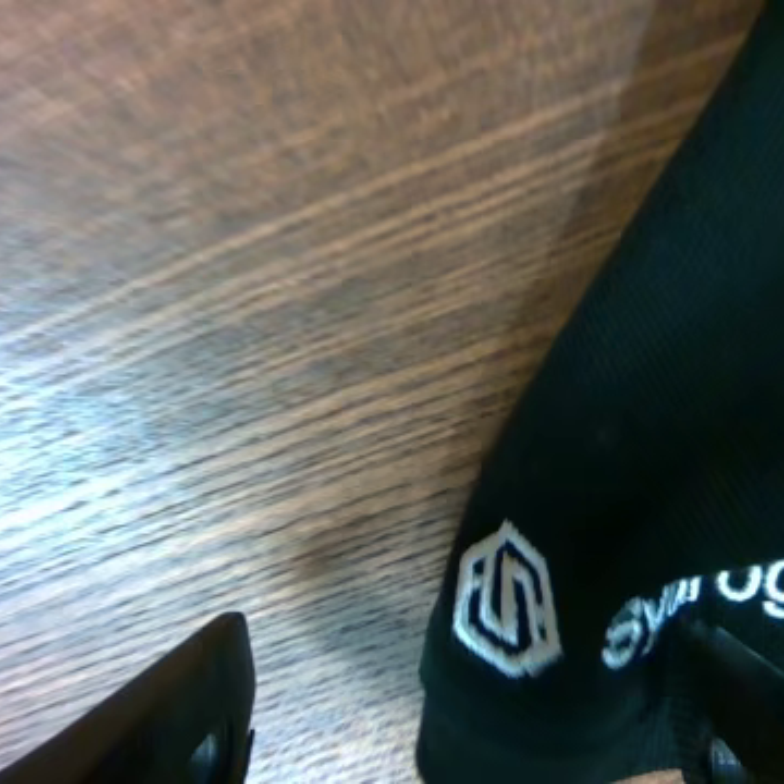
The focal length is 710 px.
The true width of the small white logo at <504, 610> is 1.2 cm.
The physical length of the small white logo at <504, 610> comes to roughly 1.8 cm.
